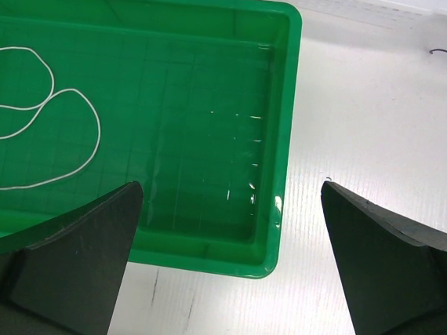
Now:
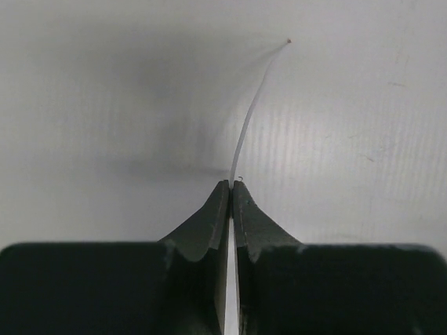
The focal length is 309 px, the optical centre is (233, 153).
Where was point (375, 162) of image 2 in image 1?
out of view
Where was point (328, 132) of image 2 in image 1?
out of view
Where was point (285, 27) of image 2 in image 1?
out of view
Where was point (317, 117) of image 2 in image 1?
out of view
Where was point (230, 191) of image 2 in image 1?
on the gripper
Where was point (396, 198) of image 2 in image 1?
out of view
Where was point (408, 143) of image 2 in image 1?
out of view
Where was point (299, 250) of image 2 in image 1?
on the gripper
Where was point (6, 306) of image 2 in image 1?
on the gripper
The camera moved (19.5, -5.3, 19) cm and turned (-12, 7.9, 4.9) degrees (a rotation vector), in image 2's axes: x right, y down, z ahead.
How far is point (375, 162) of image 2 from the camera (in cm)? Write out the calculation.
In image 1: out of view, so can't triangulate
Estimated depth ~ 16.8 cm
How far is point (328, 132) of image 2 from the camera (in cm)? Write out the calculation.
In image 1: out of view, so can't triangulate
Estimated depth ~ 16.3 cm
